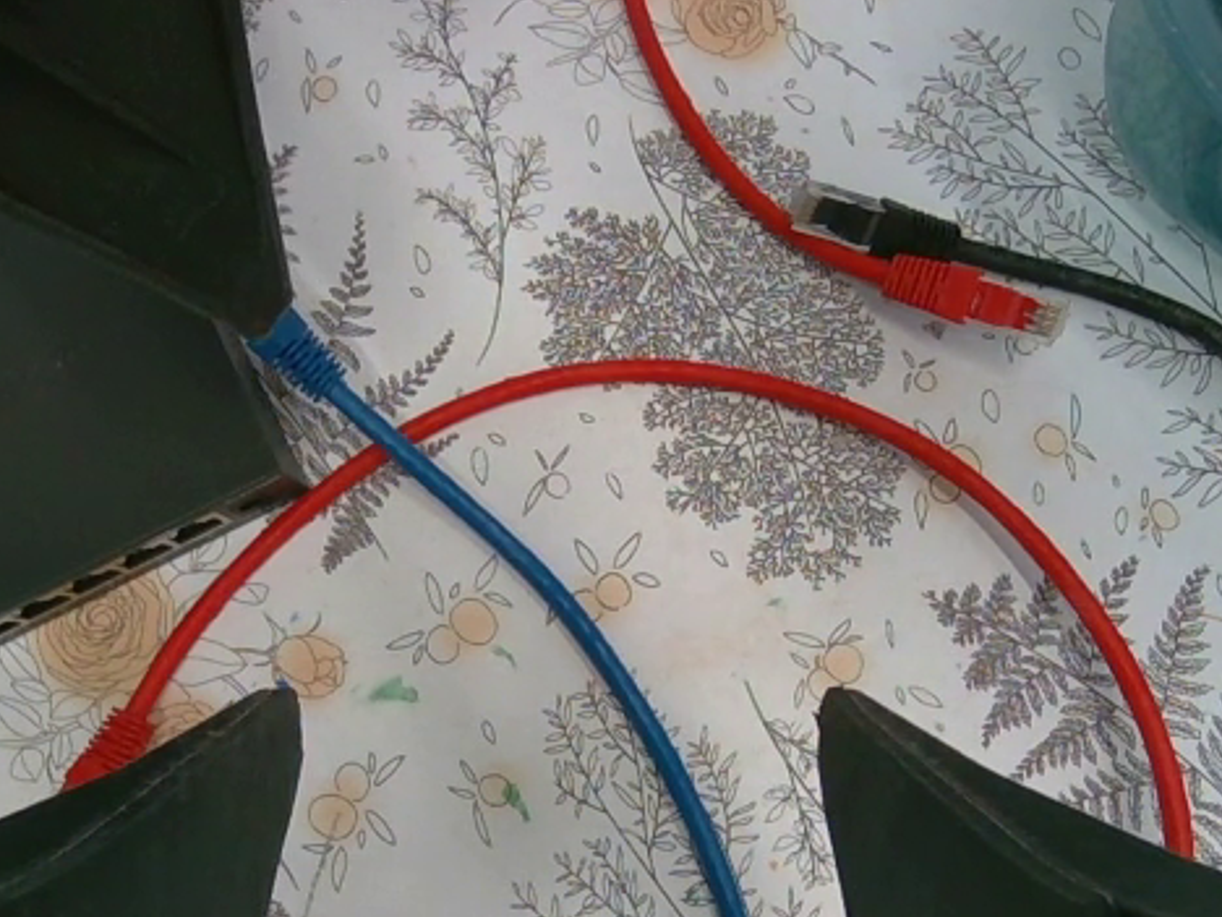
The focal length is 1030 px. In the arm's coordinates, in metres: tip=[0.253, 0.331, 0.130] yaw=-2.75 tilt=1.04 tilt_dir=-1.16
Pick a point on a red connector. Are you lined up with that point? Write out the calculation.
Red connector: at (956, 293)
Spot straight below the gripper: (582, 729)
Error right in the picture ≈ 0.093 m
Error up in the picture ≈ 0.104 m
Picture right, in the arm's axes = (cos(yaw), sin(yaw)) = (cos(-2.75), sin(-2.75)) = (-0.924, -0.382)
Picture up, in the arm's axes = (-sin(yaw), cos(yaw)) = (0.382, -0.924)
Move = error right · picture right + error up · picture up = 0.093 · (-0.924, -0.382) + 0.104 · (0.382, -0.924) = (-0.046, -0.132) m
New position = tip + move = (0.253, 0.331) + (-0.046, -0.132) = (0.207, 0.199) m
Length of the move = √((-0.046)² + (-0.132)²) = 0.140 m
Lined up (within 0.02 m)? 0.140 ≥ 0.02, so no
